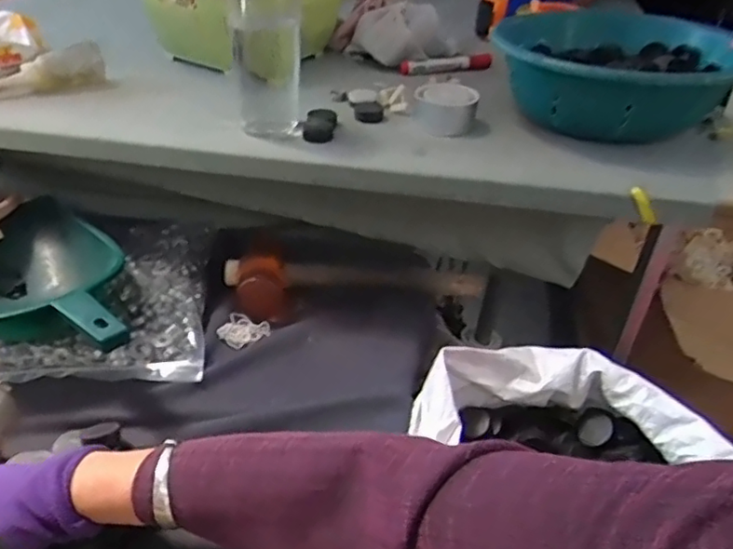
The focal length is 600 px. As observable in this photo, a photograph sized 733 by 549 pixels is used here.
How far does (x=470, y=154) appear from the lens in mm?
616

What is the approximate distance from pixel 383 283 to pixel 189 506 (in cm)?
39.0

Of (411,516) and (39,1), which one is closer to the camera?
(411,516)

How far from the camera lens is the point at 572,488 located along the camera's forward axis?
268 mm

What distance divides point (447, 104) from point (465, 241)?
0.530 feet

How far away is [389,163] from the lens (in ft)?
1.941

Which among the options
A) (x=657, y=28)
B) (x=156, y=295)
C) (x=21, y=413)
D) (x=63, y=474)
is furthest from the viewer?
(x=657, y=28)

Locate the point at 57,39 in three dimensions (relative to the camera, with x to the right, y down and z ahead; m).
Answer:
(-0.903, -0.683, 1.757)

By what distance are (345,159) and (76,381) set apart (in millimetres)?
343

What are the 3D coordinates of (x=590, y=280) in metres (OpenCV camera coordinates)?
(0.365, 0.012, 1.007)

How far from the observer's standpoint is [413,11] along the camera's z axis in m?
0.831

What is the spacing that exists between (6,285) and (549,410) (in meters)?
0.598

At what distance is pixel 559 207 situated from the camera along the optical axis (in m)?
0.577

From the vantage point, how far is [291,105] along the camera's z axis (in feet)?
2.137

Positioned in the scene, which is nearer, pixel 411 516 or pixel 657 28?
pixel 411 516

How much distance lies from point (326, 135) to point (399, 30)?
0.288 meters

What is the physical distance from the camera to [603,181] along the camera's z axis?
0.560 metres

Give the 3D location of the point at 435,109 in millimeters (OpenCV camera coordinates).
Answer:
(71, -171, 645)

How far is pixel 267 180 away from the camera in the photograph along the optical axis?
0.624m

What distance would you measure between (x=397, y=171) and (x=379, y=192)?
0.034m

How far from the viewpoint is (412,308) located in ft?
2.377

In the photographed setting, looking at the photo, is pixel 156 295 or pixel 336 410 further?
pixel 156 295

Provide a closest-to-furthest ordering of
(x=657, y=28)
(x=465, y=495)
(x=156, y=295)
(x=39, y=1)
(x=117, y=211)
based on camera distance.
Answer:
(x=465, y=495)
(x=156, y=295)
(x=657, y=28)
(x=117, y=211)
(x=39, y=1)
